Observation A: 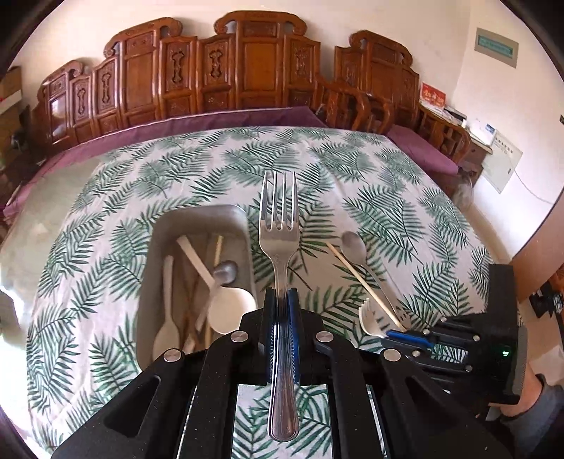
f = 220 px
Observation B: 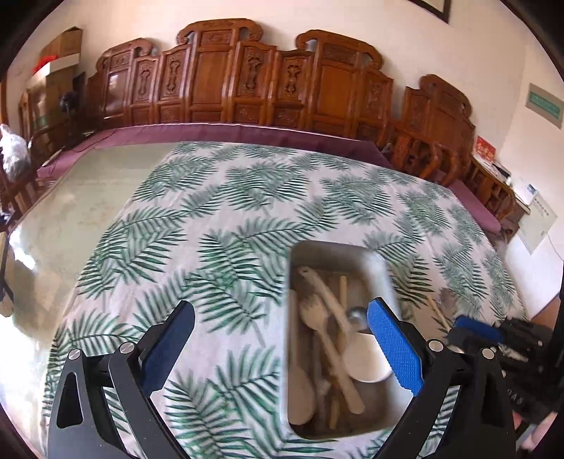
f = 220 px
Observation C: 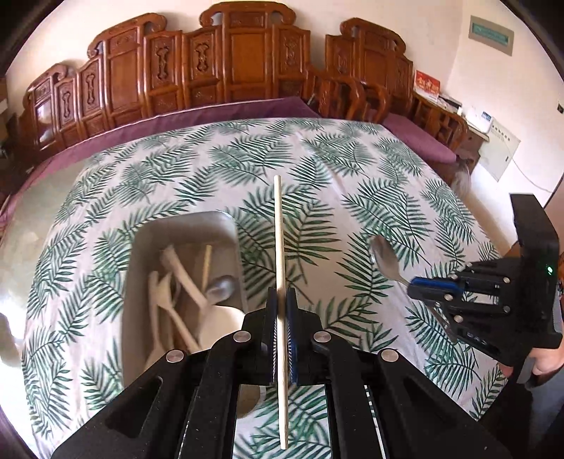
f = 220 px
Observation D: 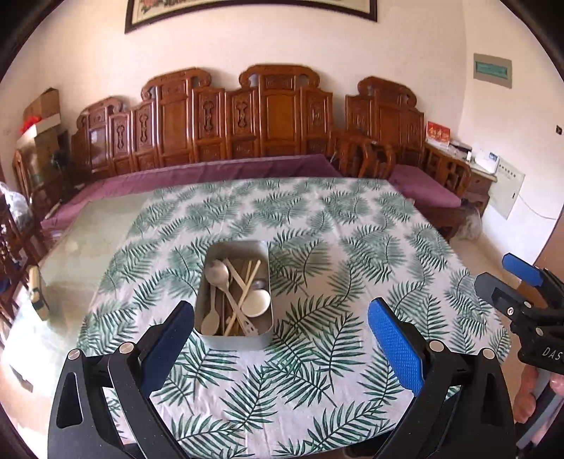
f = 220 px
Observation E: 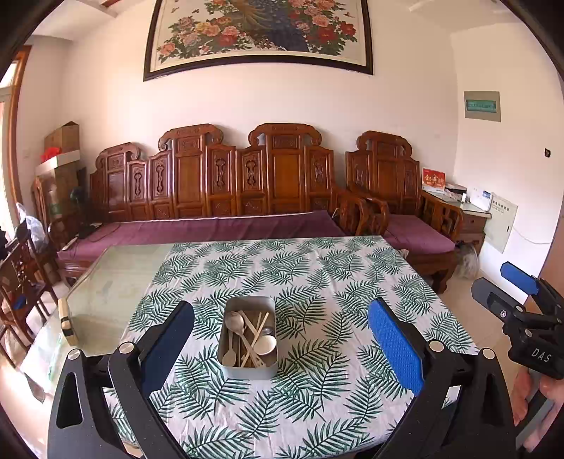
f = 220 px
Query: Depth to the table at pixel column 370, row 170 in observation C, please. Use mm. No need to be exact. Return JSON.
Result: {"result_mm": 426}
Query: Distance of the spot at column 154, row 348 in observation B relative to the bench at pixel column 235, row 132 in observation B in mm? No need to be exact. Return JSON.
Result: {"result_mm": 1052}
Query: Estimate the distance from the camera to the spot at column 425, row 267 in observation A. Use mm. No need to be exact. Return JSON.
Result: {"result_mm": 305}
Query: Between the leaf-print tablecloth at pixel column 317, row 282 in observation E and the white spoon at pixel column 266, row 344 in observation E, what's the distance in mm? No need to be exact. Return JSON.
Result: {"result_mm": 294}
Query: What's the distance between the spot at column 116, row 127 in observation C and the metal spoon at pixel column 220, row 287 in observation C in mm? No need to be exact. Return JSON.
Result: {"result_mm": 1297}
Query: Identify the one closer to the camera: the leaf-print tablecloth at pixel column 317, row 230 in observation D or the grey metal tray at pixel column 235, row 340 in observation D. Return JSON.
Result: {"result": "grey metal tray"}
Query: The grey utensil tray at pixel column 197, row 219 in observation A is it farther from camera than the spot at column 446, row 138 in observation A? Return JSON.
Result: {"result": false}
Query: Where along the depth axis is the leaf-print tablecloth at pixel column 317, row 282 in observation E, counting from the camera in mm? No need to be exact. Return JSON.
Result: {"result_mm": 679}
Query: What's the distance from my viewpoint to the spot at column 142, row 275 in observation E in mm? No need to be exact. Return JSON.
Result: {"result_mm": 674}
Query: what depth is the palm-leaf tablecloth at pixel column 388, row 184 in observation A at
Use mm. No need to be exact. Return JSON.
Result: {"result_mm": 454}
